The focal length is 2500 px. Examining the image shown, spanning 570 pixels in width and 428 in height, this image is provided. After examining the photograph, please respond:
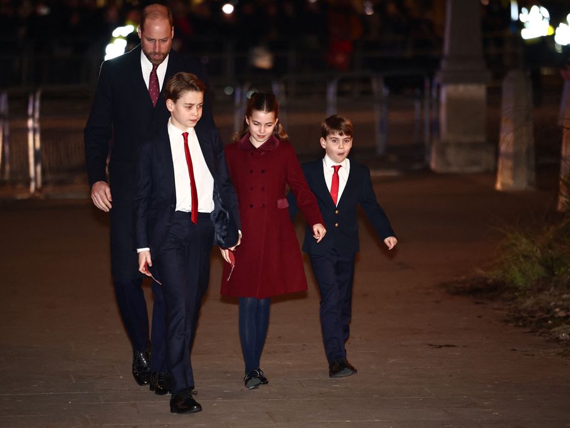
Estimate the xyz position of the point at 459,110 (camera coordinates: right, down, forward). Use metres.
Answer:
(2.35, -1.39, 33.81)

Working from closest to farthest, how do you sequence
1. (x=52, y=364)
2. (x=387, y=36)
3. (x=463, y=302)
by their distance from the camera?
(x=52, y=364)
(x=463, y=302)
(x=387, y=36)

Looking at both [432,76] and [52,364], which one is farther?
[432,76]

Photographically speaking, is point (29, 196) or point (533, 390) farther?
point (29, 196)

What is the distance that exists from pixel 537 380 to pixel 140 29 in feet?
9.24

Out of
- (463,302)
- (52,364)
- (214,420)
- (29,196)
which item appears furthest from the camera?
(29,196)

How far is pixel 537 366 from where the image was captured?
45.9ft

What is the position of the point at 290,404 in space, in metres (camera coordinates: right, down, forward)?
(0.03, 0.95, 12.54)

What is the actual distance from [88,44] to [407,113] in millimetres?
18082

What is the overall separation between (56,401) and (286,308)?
16.4ft

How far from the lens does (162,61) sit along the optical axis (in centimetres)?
1324

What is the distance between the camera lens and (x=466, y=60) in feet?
111

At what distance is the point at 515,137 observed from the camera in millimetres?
29010

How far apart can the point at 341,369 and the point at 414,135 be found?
25.9 m

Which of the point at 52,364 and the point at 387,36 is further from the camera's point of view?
the point at 387,36

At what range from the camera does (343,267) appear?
14.2 metres

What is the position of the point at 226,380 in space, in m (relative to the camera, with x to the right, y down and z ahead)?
(-0.32, 0.90, 13.57)

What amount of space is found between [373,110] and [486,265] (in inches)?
836

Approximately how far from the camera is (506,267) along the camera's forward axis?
61.2ft

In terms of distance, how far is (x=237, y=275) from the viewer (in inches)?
528

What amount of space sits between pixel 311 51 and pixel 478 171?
2401 cm

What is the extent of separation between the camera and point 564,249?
18136 millimetres

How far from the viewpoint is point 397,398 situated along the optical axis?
1269 cm
